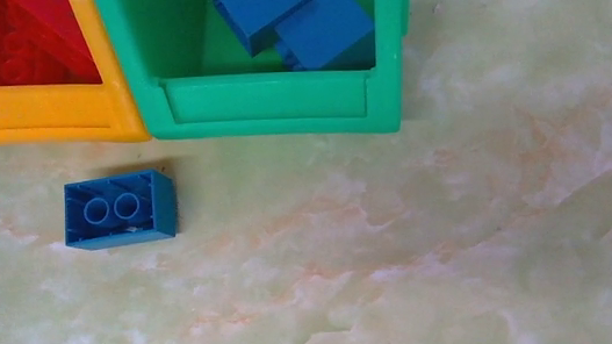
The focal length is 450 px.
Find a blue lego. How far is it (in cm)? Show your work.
Pixel: (124, 209)
Endpoints: (113, 177), (125, 244)
Span in pixels = √((125 - 113)² + (244 - 177)²) = 68 px
True span ≈ 3.5 cm
Distance from the camera = focal length × true span / span in pixels = 450 × 3.5 / 68 = 23.2 cm
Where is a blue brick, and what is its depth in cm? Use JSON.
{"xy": [329, 33], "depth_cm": 21.1}
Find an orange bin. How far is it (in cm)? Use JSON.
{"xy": [73, 110], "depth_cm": 21.3}
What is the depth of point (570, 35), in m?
0.236
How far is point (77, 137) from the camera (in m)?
0.221
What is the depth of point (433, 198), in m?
0.229
